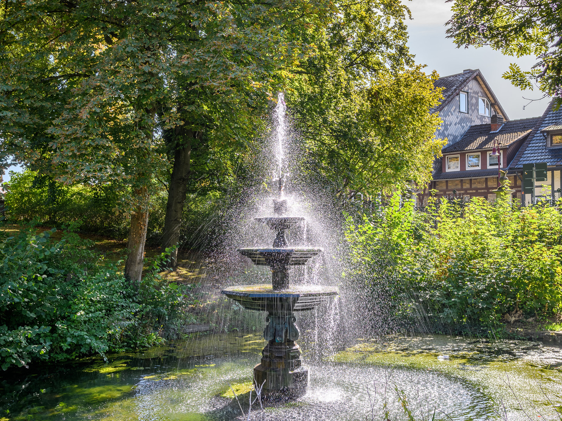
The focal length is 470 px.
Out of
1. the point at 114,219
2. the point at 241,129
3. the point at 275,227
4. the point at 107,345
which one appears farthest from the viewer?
the point at 114,219

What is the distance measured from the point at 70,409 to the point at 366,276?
6.61 metres

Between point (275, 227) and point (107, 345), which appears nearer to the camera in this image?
point (275, 227)

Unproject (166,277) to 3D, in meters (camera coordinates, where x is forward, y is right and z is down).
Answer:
(13.80, -3.39, 1.98)

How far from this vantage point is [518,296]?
8.89 metres

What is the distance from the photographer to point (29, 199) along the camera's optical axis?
20.2m

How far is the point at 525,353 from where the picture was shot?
24.6 feet

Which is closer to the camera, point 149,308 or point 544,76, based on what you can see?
point 544,76

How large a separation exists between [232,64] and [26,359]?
5664 millimetres

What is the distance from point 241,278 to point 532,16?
9.38 meters

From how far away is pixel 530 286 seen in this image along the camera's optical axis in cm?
877

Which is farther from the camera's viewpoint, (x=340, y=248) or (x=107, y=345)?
(x=340, y=248)

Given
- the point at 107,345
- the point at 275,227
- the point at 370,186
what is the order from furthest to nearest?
the point at 370,186, the point at 107,345, the point at 275,227

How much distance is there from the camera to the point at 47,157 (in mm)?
8996

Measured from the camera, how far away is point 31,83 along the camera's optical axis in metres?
8.78

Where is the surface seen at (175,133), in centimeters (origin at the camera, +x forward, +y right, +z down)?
(1379, -312, -227)

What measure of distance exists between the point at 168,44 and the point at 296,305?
225 inches

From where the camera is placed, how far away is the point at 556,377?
6.13m

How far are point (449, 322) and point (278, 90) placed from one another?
594 centimetres

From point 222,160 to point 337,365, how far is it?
6981 mm

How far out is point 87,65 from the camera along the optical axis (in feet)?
29.5

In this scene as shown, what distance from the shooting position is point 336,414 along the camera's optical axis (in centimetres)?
505

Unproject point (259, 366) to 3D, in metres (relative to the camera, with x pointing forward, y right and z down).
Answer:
(6.12, -0.28, 2.05)
